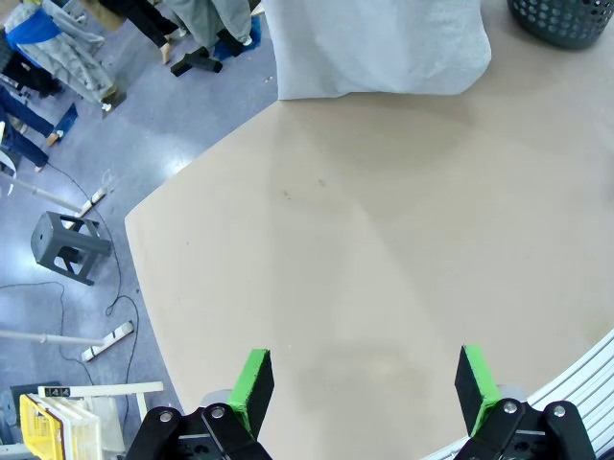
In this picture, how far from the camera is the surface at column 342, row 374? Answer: 42.4 centimetres
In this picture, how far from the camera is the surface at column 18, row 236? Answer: 245.7 centimetres
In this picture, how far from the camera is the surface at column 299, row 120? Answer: 54.6 centimetres
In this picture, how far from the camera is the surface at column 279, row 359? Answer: 45.7 centimetres
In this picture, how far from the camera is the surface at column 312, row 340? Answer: 44.9 centimetres
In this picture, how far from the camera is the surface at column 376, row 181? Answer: 47.4 centimetres
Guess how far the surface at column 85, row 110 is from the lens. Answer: 244.5 centimetres
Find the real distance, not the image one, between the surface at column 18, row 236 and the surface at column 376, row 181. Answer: 343.0 centimetres
